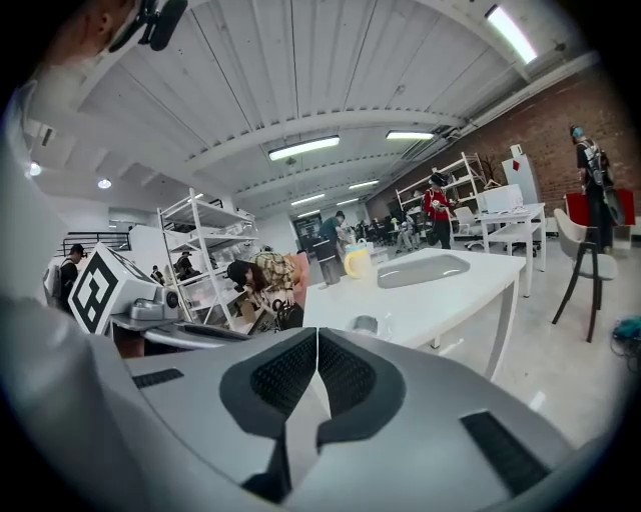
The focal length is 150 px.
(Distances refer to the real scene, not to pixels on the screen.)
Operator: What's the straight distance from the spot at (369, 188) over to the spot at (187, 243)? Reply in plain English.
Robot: Going straight from the spot at (369, 188) to the spot at (187, 243) covers 5.673 m.
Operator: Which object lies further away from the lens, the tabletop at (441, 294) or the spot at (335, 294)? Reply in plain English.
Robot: Comparing the spot at (335, 294) and the tabletop at (441, 294), the more distant object is the spot at (335, 294).
